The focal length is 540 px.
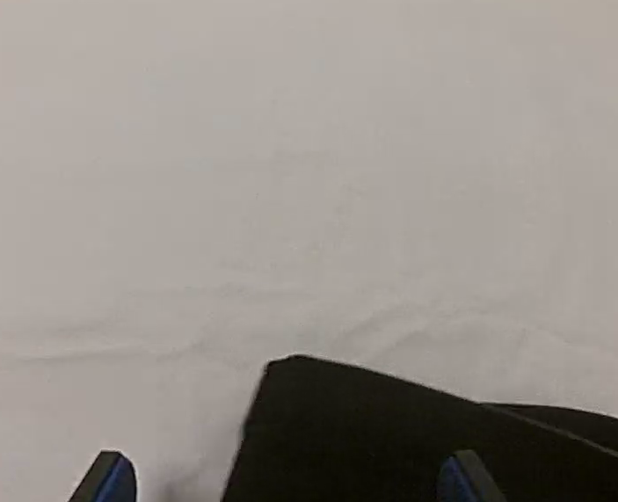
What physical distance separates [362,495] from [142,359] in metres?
0.087

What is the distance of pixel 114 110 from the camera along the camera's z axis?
224 mm

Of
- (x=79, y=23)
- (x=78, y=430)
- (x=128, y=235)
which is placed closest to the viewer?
(x=78, y=430)

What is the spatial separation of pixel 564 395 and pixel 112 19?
276mm

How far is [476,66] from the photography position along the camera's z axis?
0.276 metres

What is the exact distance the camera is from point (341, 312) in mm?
200

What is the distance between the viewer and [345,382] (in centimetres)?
17.1

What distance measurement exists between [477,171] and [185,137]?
132 mm

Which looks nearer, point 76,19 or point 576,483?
point 576,483

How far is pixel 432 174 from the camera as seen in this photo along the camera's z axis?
0.774ft

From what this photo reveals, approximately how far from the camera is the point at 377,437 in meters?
0.164

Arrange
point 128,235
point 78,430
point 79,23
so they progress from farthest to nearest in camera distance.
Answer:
point 79,23 → point 128,235 → point 78,430

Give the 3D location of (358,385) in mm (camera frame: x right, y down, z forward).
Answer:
(16, 43, 171)

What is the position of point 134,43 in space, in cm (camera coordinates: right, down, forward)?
(-8.3, -10.4, 24.4)

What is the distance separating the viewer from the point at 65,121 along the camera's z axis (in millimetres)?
218

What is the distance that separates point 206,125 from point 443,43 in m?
0.143

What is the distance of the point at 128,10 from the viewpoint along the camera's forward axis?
0.255 m

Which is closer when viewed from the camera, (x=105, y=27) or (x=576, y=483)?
(x=576, y=483)

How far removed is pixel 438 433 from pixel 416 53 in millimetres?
196

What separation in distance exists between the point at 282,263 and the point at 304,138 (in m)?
0.061

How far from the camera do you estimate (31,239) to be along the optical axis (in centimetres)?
19.2

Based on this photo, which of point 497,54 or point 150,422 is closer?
point 150,422

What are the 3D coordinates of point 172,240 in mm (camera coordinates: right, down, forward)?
(-51, -4, 201)
